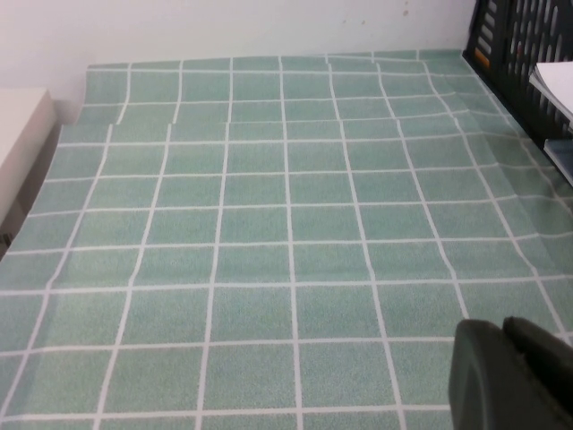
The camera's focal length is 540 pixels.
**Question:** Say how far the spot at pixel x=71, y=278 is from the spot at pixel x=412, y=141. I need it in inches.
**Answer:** 11.4 in.

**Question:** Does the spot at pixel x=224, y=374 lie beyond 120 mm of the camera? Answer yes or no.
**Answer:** Yes.

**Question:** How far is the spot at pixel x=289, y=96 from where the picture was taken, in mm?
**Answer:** 524 mm.

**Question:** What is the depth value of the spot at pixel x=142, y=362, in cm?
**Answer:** 29.7 cm.

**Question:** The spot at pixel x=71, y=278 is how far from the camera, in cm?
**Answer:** 34.5 cm.

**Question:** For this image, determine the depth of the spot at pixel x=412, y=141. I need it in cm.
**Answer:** 46.4 cm.

